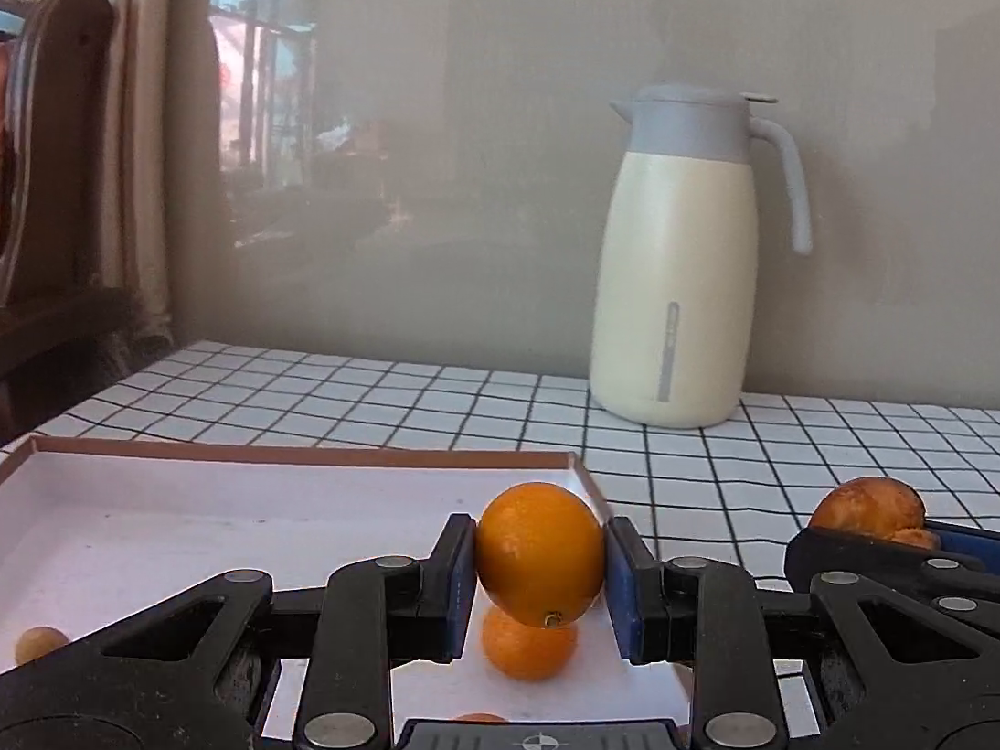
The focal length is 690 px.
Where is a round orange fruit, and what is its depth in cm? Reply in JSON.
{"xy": [538, 539], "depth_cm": 13.5}
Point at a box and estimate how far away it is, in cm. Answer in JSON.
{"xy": [81, 530], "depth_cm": 31.9}
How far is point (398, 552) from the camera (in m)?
0.347
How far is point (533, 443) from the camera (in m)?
0.509
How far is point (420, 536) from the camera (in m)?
0.362
